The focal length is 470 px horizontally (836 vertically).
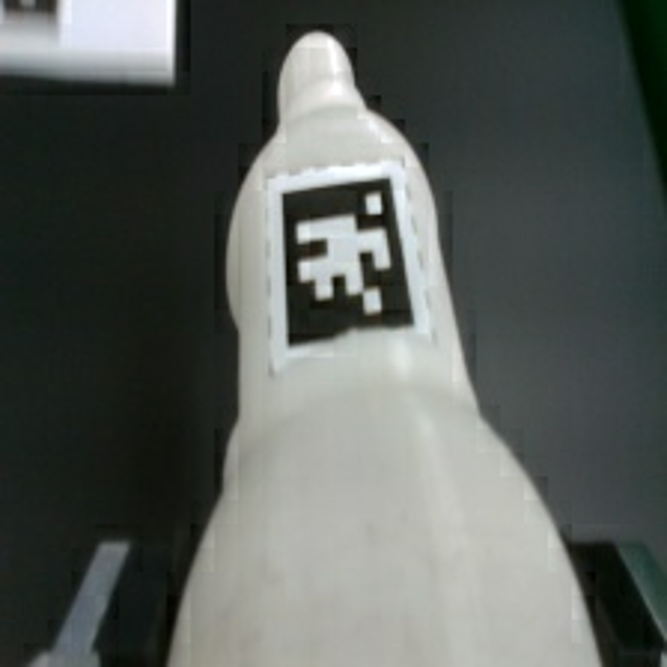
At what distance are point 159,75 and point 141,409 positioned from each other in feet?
0.267

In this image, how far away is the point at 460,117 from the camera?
0.226 metres

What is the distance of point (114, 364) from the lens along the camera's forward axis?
0.179 meters

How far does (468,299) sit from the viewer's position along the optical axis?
0.211 metres

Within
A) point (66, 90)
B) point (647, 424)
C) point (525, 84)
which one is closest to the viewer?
point (66, 90)

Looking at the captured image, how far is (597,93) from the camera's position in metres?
0.244

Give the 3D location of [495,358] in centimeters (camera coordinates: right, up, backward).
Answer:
(7.0, -0.8, -20.8)

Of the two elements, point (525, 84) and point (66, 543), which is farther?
point (525, 84)

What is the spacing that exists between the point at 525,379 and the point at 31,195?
0.685ft

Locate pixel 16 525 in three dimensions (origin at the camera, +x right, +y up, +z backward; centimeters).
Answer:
(-11.3, -3.9, -16.5)

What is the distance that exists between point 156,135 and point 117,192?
21 millimetres

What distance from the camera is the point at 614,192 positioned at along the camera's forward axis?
0.235m

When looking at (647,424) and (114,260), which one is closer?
(114,260)

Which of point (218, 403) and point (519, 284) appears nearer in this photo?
point (218, 403)

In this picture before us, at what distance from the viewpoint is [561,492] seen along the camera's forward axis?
203 mm

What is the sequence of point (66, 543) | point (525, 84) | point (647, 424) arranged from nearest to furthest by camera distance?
1. point (66, 543)
2. point (647, 424)
3. point (525, 84)

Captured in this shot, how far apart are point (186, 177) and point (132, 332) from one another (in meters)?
0.042

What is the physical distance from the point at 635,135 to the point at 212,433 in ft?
0.740

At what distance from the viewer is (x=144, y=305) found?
18.5 centimetres

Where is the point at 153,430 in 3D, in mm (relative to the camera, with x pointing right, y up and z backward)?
(-70, -22, -178)

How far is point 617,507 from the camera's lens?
0.207 m

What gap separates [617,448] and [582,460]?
0.019 metres

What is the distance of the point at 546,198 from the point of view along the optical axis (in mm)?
227
